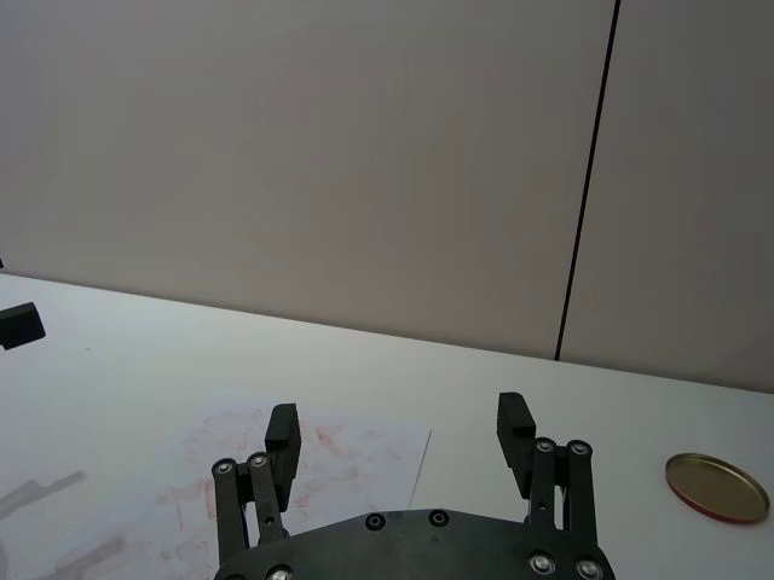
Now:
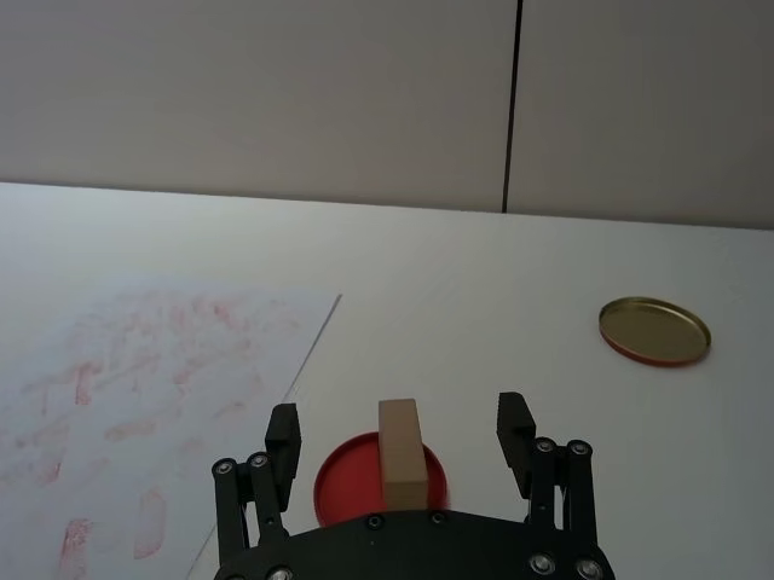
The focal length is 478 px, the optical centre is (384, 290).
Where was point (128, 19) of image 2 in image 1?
[254, 176]
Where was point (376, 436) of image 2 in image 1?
hidden
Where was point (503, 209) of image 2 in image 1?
[556, 356]
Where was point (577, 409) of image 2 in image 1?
[664, 557]
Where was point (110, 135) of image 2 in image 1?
[209, 260]
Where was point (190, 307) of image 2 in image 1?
hidden
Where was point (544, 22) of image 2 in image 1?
[605, 217]
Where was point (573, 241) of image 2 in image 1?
[626, 393]
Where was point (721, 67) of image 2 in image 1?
[746, 264]
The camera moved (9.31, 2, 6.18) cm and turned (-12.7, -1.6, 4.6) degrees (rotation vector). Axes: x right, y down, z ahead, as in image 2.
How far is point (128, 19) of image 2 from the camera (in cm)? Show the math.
Same point in image 1: (254, 176)
Lens distortion: small
Without the rotation = (254, 176) rotated by (12.7, 1.6, -4.6) degrees = (245, 69)
Disparity in x = 245 - 128 = 117 px
Pixels from centre = 245 - 384 = -139 px
Depth = (focal length * move right - pixels from centre * move ahead) / disparity = (478 * 9.31 - (-139) * 6.18) / 117 = (4450.18 - (-859.02)) / 117 = 5309.2 / 117 = 45.4 cm
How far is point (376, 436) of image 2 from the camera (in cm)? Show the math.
Same point in image 1: hidden, so can't triangulate
Depth by eye ~ 25.5 cm
